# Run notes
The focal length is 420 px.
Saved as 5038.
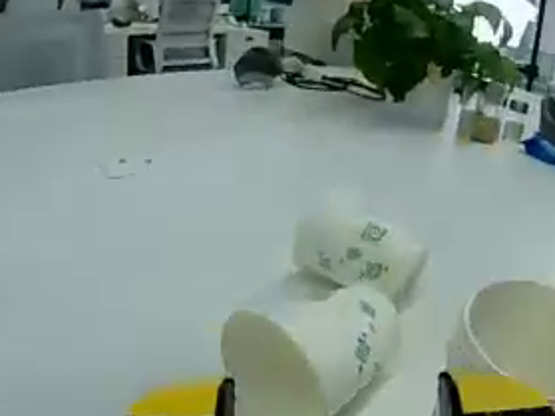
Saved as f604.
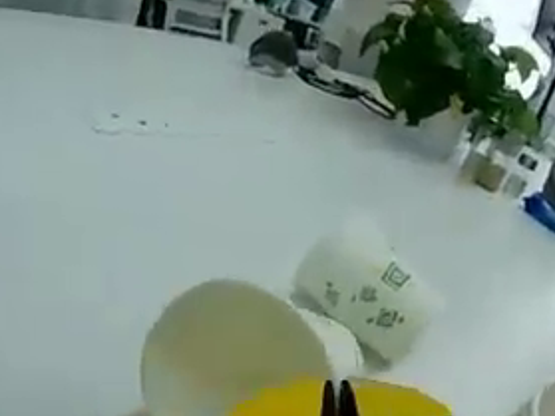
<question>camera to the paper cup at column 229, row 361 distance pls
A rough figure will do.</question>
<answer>Approximately 13 centimeters</answer>
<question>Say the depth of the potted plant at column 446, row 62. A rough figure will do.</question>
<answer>Approximately 65 centimeters</answer>
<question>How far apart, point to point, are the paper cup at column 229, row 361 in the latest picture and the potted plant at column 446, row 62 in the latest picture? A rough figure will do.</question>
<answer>Approximately 66 centimeters</answer>
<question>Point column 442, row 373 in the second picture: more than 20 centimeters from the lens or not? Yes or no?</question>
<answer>Yes</answer>
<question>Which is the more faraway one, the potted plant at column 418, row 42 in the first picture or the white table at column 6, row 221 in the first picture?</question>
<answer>The potted plant</answer>
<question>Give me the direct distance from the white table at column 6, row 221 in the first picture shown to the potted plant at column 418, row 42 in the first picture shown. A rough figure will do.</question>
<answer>Approximately 70 centimeters</answer>
